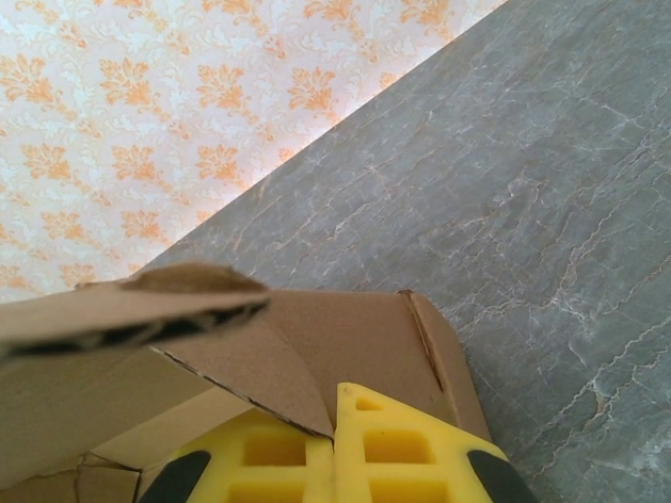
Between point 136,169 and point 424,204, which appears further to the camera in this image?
point 136,169

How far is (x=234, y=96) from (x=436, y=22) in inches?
8.70

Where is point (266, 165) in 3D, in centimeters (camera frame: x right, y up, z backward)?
(-8.2, 10.2, -49.6)

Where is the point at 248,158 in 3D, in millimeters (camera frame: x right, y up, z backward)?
(-104, 111, -494)

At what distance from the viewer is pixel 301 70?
43.2 centimetres

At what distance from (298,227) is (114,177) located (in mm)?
260

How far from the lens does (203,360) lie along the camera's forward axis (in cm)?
7.0

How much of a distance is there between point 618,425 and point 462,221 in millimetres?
143

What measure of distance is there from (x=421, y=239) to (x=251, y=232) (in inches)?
8.19

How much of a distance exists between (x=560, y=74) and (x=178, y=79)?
350mm

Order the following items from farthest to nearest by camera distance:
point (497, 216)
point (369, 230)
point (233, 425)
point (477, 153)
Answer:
point (369, 230) > point (477, 153) > point (497, 216) > point (233, 425)

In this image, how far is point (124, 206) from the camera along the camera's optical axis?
521 millimetres

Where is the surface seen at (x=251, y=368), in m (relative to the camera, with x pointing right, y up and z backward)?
(-0.015, -0.021, -0.076)

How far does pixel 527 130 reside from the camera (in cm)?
28.0

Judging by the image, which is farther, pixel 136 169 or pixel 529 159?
pixel 136 169

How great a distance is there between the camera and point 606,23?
289 millimetres

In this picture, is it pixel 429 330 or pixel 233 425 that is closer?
pixel 233 425

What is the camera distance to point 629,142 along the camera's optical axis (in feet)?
0.755

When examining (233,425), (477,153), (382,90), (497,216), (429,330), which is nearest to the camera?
(233,425)

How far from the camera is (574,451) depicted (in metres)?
0.171

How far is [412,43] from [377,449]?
0.437 m

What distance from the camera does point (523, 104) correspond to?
0.970 feet

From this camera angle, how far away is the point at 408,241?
29.3 centimetres
